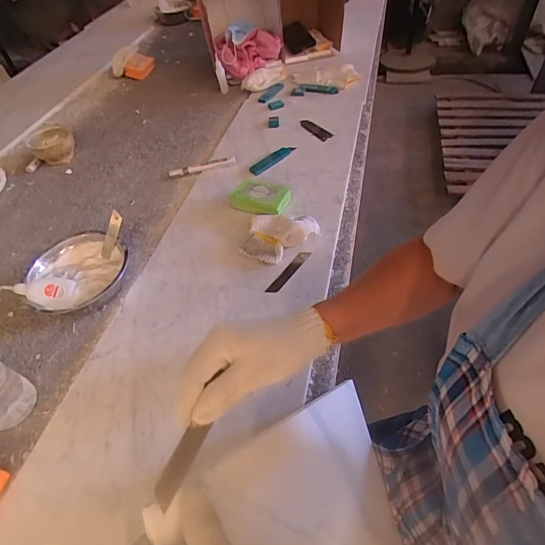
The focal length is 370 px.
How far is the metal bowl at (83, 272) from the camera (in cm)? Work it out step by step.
Opposite edges: (27, 298), (127, 248)
True size: about 17.7 cm
Size in pixels = sqrt((127 - 27)^2 + (298 - 248)^2) = 112 px
Distance = focal length * true size / size in pixels = 370 * 17.7 / 112 = 58.5 cm
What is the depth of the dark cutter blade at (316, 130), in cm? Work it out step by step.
Opposite edges: (300, 121), (329, 138)
True size: about 7.7 cm
Size in pixels = sqrt((329 - 300)^2 + (138 - 121)^2) = 34 px
Distance = focal length * true size / size in pixels = 370 * 7.7 / 34 = 83.8 cm
